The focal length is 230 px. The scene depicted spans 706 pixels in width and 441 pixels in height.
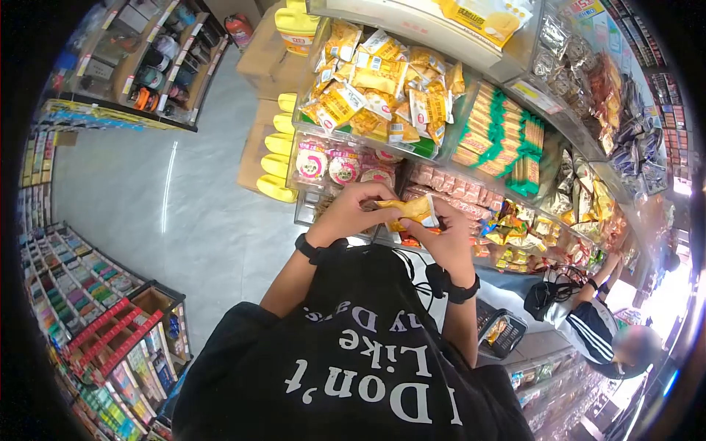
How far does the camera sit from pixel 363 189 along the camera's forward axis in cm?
34.6

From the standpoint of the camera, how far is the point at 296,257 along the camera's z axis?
36.5 centimetres

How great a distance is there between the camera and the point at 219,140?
44.36 inches

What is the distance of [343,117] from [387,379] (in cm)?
38.1

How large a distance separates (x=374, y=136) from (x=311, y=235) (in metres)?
0.232

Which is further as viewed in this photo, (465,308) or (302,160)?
(302,160)

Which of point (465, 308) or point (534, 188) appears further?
point (534, 188)

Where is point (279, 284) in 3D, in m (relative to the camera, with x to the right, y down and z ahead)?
(-0.138, 0.101, 0.353)

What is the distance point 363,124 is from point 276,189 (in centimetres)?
45.6

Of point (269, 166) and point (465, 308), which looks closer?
point (465, 308)

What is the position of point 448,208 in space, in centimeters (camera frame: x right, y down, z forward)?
(13.0, -2.4, 32.3)

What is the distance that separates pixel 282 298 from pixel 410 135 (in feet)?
1.229

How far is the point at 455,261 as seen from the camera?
326 millimetres

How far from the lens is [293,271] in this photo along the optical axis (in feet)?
1.168

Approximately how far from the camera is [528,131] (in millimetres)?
428

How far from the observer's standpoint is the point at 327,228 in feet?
1.186

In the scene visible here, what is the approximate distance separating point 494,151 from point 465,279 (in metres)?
0.315

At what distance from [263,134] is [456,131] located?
79.7cm

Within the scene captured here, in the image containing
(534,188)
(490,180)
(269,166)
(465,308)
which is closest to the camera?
(465,308)

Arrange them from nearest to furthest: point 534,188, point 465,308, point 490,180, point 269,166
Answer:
point 465,308 → point 534,188 → point 490,180 → point 269,166

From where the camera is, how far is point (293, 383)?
18.4 cm

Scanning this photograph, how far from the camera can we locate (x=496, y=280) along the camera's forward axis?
45.28 inches

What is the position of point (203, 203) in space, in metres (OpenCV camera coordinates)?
(-1.106, -0.148, 1.299)
